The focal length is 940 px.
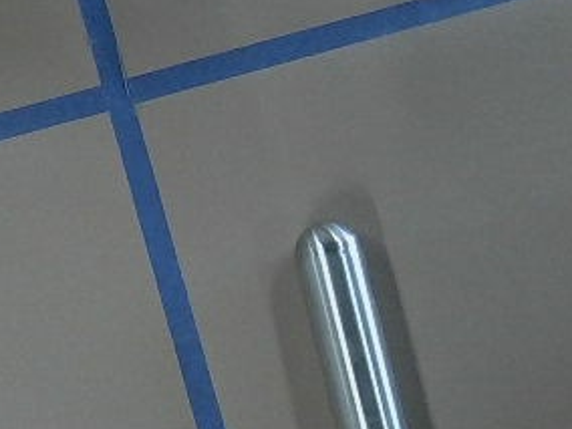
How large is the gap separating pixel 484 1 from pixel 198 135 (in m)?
0.117

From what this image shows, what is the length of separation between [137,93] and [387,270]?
113 mm

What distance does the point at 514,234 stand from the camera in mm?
353

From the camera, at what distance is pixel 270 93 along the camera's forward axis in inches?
13.76

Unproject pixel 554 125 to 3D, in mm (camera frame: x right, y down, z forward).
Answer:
(99, -32, 358)

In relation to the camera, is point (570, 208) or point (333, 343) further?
point (570, 208)

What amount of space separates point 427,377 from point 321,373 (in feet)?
0.130

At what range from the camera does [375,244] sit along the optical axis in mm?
349

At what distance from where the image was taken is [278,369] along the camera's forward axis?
342 mm

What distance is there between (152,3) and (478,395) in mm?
188

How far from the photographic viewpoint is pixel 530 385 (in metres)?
0.350

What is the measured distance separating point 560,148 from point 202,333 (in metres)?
0.150

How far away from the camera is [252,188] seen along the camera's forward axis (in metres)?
0.346

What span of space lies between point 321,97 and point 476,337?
0.346 feet

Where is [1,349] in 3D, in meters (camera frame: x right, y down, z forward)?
(-0.104, 0.049, 0.333)

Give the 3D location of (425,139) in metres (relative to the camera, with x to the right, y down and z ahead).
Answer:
(0.051, -0.027, 0.353)

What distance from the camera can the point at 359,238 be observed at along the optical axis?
34.8cm

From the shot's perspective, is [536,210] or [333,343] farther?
[536,210]

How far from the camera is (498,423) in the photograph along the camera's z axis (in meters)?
0.347

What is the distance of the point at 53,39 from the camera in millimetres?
344
